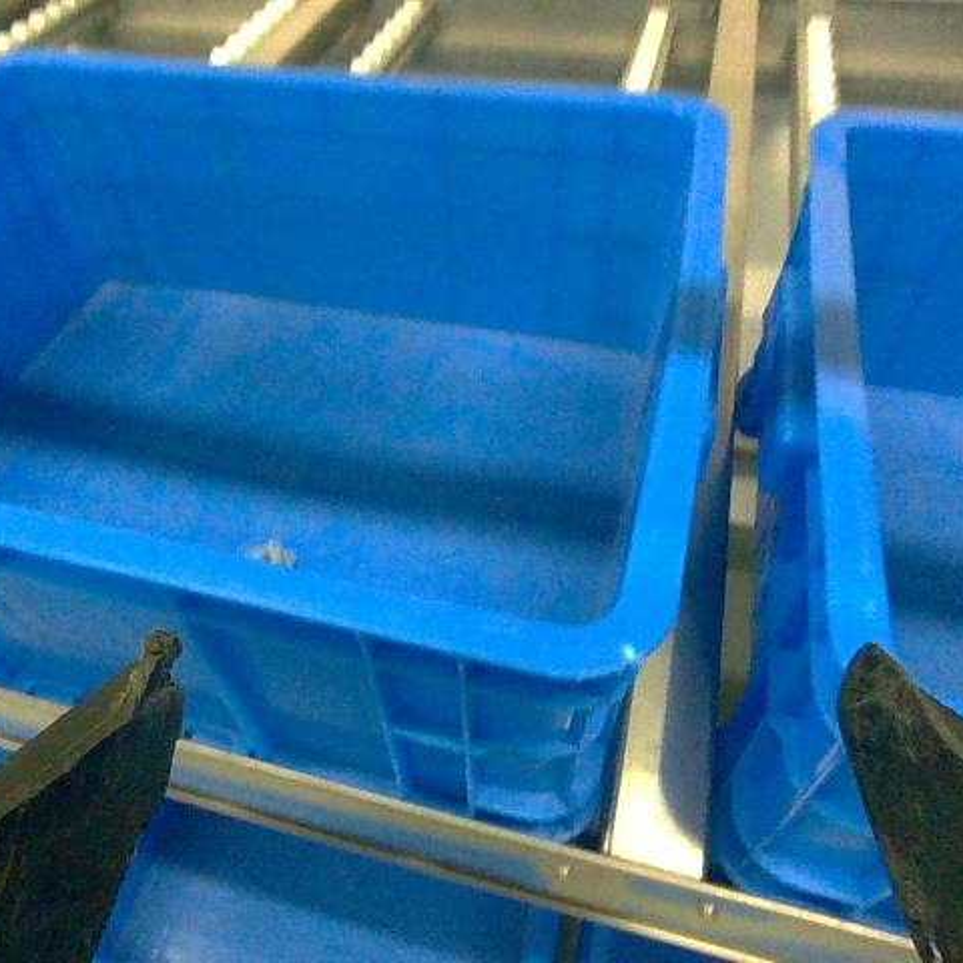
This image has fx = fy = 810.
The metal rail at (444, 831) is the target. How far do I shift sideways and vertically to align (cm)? 0.7 cm to the left and 20.4 cm down
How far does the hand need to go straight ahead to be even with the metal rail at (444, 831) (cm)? about 13.3 cm
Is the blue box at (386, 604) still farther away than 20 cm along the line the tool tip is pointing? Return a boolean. false
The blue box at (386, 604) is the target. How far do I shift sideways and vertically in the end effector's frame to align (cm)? 2.3 cm to the left and 5.8 cm down
